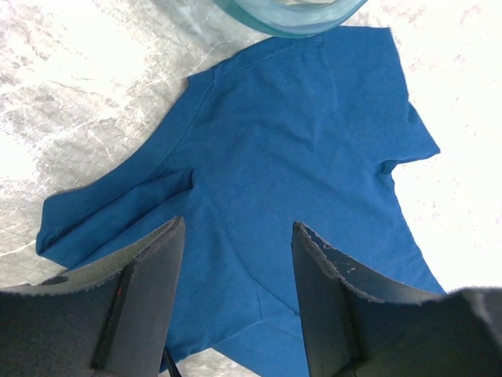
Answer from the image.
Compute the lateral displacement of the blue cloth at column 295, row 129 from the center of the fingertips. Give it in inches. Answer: 2.0 in right
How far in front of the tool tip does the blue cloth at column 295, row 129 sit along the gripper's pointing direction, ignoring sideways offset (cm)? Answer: around 16.5 cm
